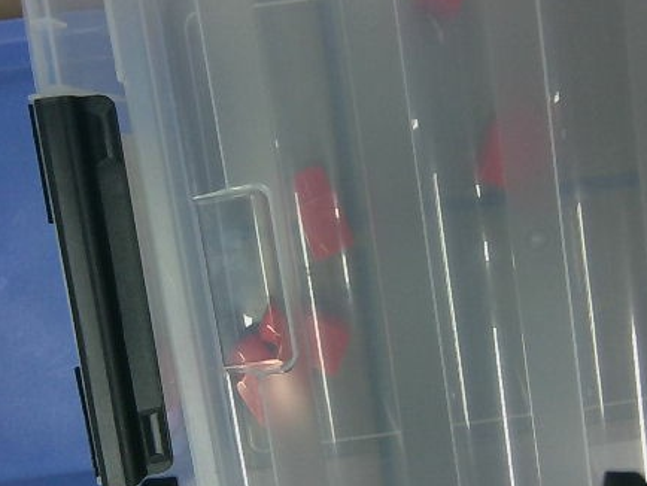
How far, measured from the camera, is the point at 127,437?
12.67 inches

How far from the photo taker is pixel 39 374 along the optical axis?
491 mm

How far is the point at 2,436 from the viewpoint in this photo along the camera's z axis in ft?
1.632

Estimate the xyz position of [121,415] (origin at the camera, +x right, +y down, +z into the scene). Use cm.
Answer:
(-9.3, 7.9, 32.0)

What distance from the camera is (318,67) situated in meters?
0.467

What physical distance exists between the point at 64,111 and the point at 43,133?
0.014m

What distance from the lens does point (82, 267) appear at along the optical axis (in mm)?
309

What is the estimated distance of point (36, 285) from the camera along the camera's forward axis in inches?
18.97

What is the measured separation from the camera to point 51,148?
30.1 centimetres

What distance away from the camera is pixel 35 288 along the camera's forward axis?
48.2 centimetres

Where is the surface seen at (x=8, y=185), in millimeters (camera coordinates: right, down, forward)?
(-214, -39, 473)

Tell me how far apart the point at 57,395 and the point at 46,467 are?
0.180 feet

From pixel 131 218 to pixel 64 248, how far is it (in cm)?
3.2

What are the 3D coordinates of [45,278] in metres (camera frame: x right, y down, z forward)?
(-0.192, 0.024, 0.481)

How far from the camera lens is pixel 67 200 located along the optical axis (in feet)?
0.997
